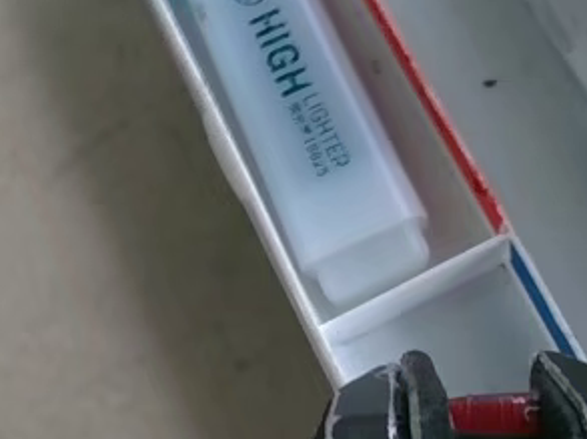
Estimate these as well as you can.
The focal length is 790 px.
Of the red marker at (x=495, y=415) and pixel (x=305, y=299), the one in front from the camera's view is the red marker at (x=495, y=415).
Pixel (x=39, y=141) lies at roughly 17.3 cm from the camera.
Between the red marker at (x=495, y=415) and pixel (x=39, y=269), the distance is 11.0 cm.
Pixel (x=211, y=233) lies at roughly 15.9 cm from the camera.
